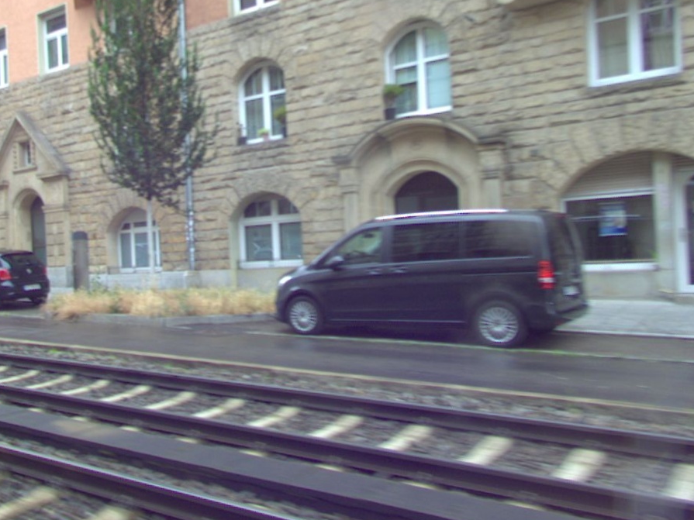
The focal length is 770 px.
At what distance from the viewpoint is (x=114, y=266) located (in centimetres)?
2205

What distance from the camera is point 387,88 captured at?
17377 millimetres

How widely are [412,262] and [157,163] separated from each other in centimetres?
630

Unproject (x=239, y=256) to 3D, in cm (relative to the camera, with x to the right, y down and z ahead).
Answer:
(-277, -10, 1993)

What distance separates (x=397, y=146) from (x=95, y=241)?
9.81 metres

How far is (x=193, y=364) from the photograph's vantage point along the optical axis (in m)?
9.10

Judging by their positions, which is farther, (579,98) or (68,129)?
(68,129)

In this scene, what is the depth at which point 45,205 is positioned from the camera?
2275 centimetres

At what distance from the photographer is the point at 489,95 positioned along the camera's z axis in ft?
53.3

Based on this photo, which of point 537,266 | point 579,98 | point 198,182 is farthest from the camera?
point 198,182

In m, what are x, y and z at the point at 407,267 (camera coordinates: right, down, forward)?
(0.86, 0.11, 12.03)

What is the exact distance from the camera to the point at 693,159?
49.5 feet

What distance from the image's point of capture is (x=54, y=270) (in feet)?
74.3

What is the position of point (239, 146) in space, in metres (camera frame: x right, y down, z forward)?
(-2.73, -2.81, 19.59)

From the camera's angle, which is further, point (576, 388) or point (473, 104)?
point (473, 104)

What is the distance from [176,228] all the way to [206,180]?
5.43 feet

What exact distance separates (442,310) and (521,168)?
522 cm

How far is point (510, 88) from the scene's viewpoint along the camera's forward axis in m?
16.0

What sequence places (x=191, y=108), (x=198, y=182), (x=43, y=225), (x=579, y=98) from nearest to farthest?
(x=579, y=98) < (x=191, y=108) < (x=198, y=182) < (x=43, y=225)

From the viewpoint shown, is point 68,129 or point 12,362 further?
point 68,129

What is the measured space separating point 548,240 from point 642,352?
1.78 meters

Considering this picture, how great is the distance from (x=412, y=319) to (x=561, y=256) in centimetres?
223

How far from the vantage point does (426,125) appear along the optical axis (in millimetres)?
16809
